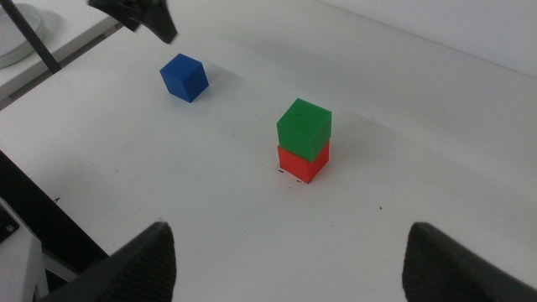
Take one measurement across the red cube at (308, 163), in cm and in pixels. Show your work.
Actual span ≈ 6.5 cm
Edges: (281, 166), (327, 161)
Span in pixels = √((327 − 281)² + (166 − 161)²) = 46 px
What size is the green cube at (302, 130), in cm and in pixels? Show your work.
Actual span ≈ 6.7 cm
Edges: (292, 153), (315, 105)
Span in pixels = √((315 − 292)² + (153 − 105)²) = 53 px
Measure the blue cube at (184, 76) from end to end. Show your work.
Actual span ≈ 6.8 cm
Edges: (169, 62), (200, 92)
Span in pixels = √((200 − 169)² + (92 − 62)²) = 43 px
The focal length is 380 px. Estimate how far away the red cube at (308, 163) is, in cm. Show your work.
Depth = focal length × actual span ÷ span in pixels = 380 × 6.5 ÷ 46 = 53.7 cm
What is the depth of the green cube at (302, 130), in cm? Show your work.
Depth = focal length × actual span ÷ span in pixels = 380 × 6.7 ÷ 53 = 48.0 cm
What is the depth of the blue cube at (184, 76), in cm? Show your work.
Depth = focal length × actual span ÷ span in pixels = 380 × 6.8 ÷ 43 = 60.1 cm
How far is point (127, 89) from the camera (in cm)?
66.9
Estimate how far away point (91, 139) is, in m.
0.611
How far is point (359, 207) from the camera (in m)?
0.494
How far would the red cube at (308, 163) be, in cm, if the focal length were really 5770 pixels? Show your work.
Depth = focal length × actual span ÷ span in pixels = 5770 × 6.5 ÷ 46 = 815.3 cm
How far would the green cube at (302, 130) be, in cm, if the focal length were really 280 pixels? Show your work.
Depth = focal length × actual span ÷ span in pixels = 280 × 6.7 ÷ 53 = 35.4 cm
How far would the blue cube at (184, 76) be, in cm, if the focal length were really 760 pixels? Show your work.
Depth = focal length × actual span ÷ span in pixels = 760 × 6.8 ÷ 43 = 120.2 cm
